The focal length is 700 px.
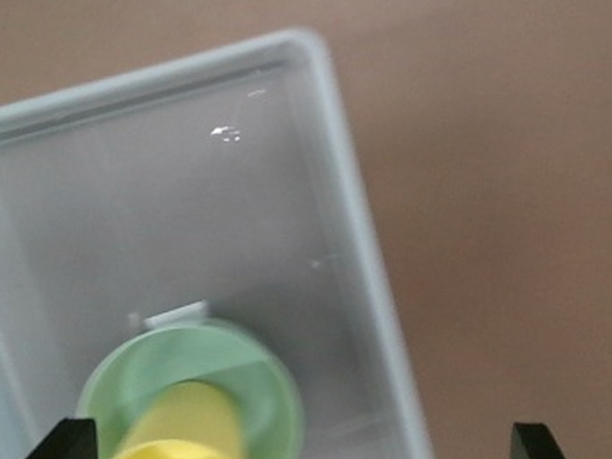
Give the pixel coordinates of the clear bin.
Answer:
(367,234)

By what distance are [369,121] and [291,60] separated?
0.193 feet

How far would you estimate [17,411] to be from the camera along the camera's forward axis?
443 mm

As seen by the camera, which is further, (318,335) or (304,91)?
(318,335)

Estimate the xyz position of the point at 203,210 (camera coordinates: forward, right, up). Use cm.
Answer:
(42.0, -6.0, 1.2)

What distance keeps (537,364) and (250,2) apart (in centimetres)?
28.8

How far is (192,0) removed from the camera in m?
0.391

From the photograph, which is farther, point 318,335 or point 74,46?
point 318,335

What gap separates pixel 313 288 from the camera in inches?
17.07

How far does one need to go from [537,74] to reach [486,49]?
35 mm

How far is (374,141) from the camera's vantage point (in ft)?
1.358

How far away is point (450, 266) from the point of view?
434 mm

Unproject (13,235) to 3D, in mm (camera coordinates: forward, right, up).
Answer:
(420, -170, -3)

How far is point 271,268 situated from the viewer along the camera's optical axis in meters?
0.430

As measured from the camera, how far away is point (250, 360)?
43.6 cm

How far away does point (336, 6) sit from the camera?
39.4 cm

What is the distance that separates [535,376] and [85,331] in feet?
0.931

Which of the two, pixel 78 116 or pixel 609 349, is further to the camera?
pixel 609 349
